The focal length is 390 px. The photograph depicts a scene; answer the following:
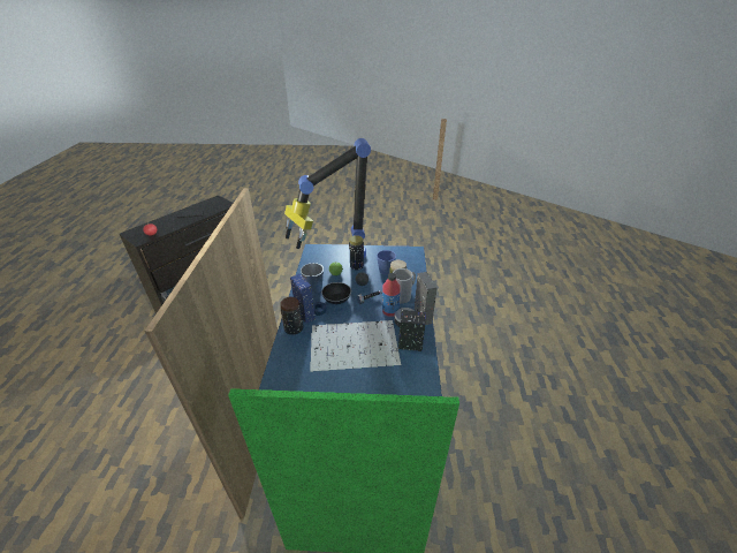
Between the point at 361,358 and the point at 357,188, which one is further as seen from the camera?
the point at 357,188

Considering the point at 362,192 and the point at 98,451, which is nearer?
the point at 362,192

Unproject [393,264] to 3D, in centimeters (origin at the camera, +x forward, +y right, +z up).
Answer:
(153.5, 9.8, 4.8)

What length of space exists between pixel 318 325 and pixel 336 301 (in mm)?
116

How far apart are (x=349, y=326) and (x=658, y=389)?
2049 millimetres

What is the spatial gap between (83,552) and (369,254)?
1.776 meters

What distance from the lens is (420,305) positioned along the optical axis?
1.405m

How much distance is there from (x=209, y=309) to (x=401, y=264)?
729 mm

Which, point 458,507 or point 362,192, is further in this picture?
point 458,507

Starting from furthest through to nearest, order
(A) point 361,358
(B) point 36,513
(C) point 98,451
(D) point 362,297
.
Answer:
(C) point 98,451 > (B) point 36,513 > (D) point 362,297 > (A) point 361,358

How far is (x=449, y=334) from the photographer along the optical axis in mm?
2654

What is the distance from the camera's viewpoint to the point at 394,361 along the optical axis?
1.287 metres

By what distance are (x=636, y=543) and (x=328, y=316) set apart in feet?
5.454

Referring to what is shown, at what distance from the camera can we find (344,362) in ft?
4.211

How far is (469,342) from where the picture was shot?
2.595m

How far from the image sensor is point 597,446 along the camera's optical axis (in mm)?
2020

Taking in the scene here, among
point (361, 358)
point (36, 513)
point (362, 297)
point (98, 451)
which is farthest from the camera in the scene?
point (98, 451)

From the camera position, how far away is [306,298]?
4.478ft

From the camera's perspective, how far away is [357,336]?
137.4cm

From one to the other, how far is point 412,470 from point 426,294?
55.5 centimetres

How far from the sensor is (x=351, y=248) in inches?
63.72

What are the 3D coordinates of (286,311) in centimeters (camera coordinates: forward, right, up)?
(131.4, -27.9, -11.9)

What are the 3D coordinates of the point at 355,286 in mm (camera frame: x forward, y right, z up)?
(1599, -55, -40)
